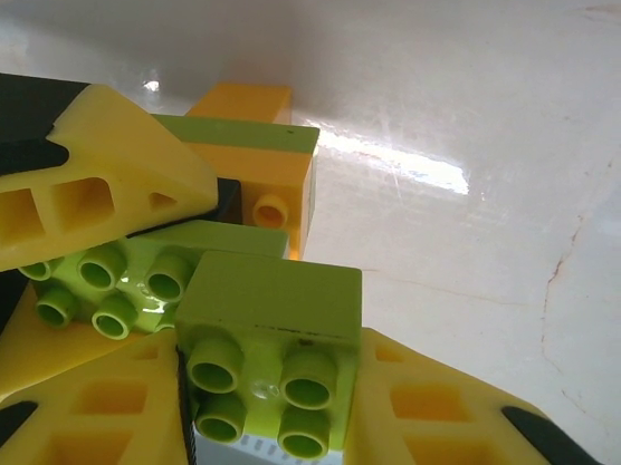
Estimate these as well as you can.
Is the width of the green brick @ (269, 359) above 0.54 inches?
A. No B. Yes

B

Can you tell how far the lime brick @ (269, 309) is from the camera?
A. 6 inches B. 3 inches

B

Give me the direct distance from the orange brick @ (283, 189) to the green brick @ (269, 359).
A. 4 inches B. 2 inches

B

